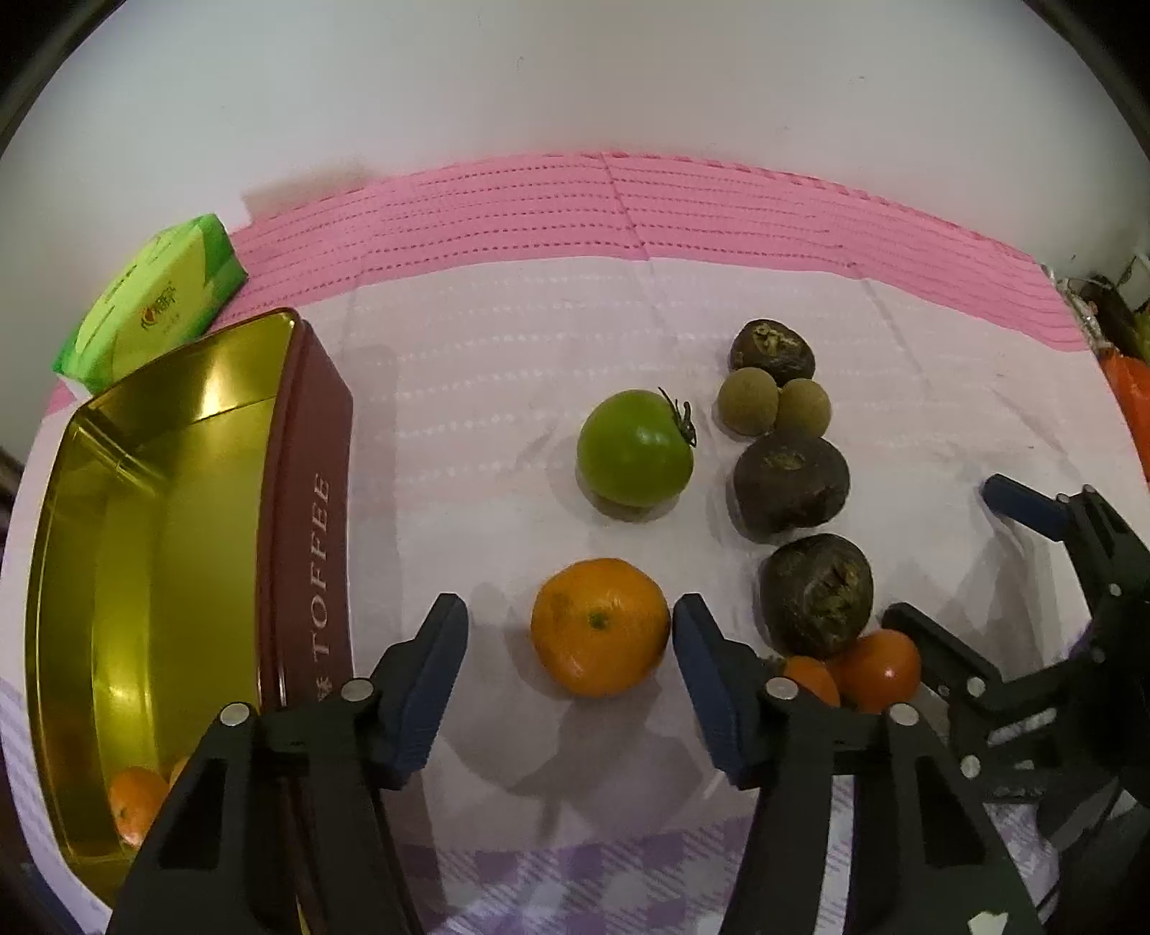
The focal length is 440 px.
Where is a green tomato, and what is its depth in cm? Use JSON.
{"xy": [637, 439], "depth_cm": 12.7}
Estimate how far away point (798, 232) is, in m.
0.232
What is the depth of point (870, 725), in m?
0.063
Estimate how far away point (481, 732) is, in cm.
11.9
